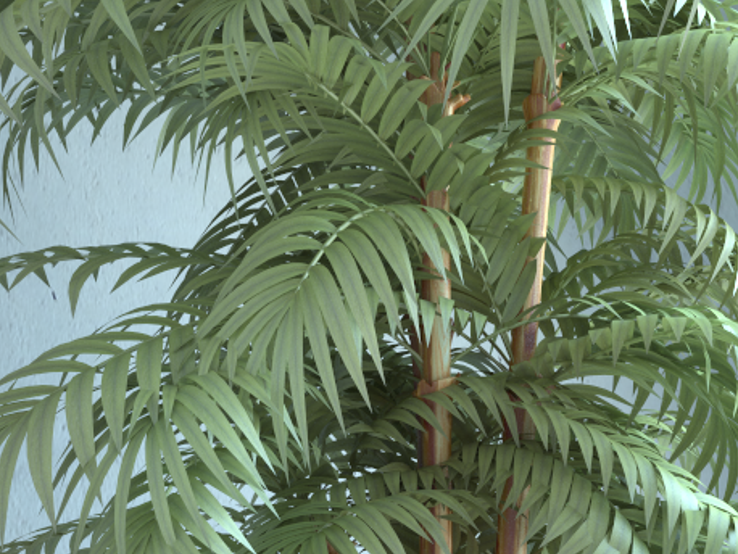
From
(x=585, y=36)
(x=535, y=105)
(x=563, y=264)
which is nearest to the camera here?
(x=585, y=36)

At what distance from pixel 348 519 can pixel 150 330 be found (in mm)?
1247

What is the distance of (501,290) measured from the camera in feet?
4.12

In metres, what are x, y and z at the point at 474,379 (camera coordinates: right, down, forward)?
(0.09, 0.09, 1.21)

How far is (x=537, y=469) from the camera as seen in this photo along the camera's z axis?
3.70 ft

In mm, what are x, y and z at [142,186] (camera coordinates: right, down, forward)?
(-356, -143, 2277)

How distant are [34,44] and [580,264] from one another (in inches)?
21.2

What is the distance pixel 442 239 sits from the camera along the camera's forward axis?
3.94 ft

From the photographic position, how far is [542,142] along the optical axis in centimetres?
125

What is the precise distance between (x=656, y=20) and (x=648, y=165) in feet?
0.59

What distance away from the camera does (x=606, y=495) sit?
1112 millimetres

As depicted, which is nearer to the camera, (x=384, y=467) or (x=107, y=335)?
(x=107, y=335)

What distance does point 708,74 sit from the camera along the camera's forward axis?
0.98 meters

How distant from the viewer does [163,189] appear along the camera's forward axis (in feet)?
7.52

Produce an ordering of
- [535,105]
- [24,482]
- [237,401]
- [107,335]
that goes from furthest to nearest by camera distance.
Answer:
[24,482] → [535,105] → [107,335] → [237,401]

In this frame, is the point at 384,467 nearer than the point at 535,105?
Yes

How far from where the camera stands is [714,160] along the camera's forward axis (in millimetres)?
1540

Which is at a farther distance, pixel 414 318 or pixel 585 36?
pixel 414 318

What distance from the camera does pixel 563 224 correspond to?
169 centimetres

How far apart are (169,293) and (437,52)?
114 centimetres

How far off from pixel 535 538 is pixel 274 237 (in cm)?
42

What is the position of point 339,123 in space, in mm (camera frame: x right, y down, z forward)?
(-24, -124, 1165)

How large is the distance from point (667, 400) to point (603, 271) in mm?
149
